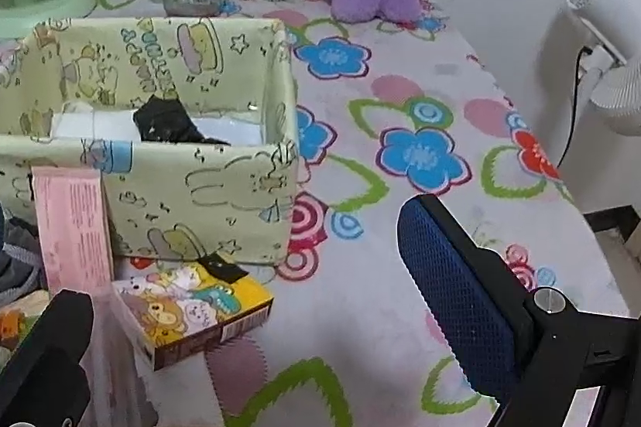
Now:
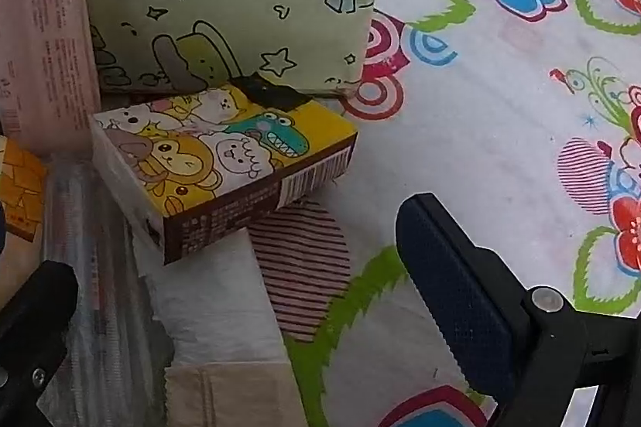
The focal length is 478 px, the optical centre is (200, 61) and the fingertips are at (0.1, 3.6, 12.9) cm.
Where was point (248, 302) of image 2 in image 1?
[202, 393]
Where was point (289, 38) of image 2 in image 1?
[236, 234]
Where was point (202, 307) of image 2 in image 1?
[175, 395]
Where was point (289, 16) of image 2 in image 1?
[236, 223]
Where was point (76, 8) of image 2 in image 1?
[100, 215]
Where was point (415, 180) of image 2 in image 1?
[317, 322]
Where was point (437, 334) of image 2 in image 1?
[317, 419]
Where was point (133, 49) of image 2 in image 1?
[135, 234]
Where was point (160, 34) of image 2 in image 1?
[153, 228]
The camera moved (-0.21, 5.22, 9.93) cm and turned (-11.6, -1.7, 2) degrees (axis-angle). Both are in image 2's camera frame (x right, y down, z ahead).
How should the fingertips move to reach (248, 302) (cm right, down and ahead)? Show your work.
In image 1: (202, 393)
Lens distortion: too large to triangulate
Depth by eye ~ 12.3 cm
Right of the camera ~ 1.4 cm
Down from the camera ~ 6.8 cm
From the fingertips = (right, down, depth) - fingertips = (1.4, 6.8, 12.3) - (0.1, 3.6, 12.9) = (1.3, 3.2, -0.6) cm
Between the fingers? no
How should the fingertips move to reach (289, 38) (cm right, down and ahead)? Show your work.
In image 1: (236, 234)
Lens distortion: too large to triangulate
Depth by eye ~ 17.3 cm
Right of the camera = (x - centre x) * depth / focal length = (289 - 200) * 17.3 / 478 = 3.2 cm
Down from the camera = (y - centre y) * depth / focal length = (38 - 61) * 17.3 / 478 = -0.8 cm
From the fingertips = (right, down, depth) - fingertips = (3.2, -0.8, 17.3) - (0.1, 3.6, 12.9) = (3.1, -4.4, 4.4) cm
Between the fingers? no
